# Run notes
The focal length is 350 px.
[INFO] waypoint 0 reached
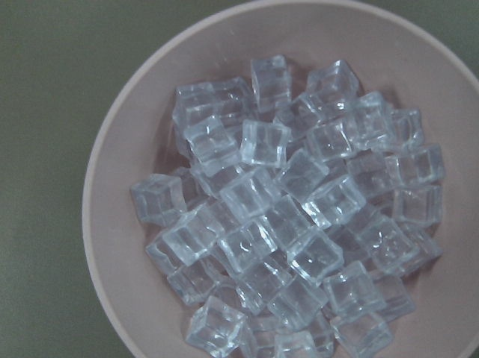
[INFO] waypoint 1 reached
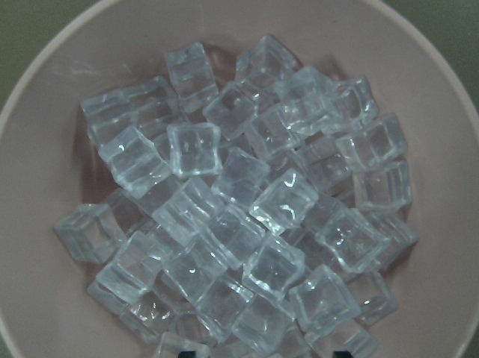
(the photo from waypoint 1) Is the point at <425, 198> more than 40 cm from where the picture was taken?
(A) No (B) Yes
(A)

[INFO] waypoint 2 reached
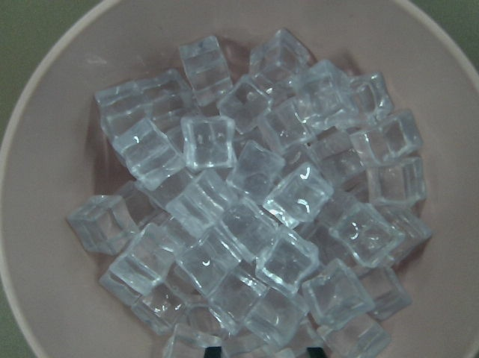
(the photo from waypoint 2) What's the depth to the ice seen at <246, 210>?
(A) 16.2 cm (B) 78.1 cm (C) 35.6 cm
(A)

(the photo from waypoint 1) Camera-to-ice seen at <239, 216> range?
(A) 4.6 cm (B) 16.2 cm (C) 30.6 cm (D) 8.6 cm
(B)

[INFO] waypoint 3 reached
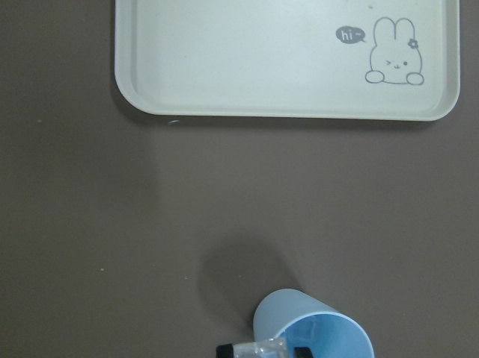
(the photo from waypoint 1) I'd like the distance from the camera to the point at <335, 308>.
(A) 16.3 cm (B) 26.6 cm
(A)

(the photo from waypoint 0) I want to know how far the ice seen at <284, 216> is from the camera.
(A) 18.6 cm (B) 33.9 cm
(A)

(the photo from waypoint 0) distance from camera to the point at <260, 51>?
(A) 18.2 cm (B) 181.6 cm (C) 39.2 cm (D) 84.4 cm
(A)

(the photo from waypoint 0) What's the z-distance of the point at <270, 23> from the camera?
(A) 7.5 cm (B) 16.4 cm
(B)

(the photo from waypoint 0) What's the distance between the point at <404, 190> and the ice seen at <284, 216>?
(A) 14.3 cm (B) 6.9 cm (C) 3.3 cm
(B)

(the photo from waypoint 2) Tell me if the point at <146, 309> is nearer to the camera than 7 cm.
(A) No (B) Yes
(A)

